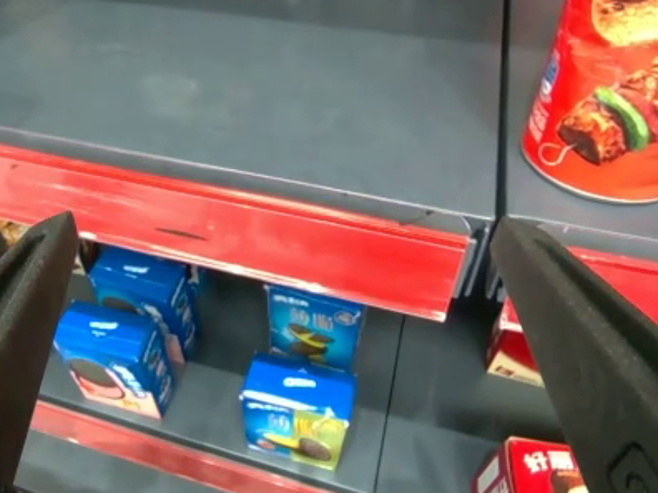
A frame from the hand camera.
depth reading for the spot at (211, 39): 32.6 centimeters
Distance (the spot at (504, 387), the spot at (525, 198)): 46.5 centimeters
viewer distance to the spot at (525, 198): 25.1 centimeters
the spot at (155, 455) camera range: 60.3 centimeters
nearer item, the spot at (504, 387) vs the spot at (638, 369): The spot at (638, 369)
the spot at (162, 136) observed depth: 27.0 centimeters
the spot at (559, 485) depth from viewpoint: 48.9 centimeters
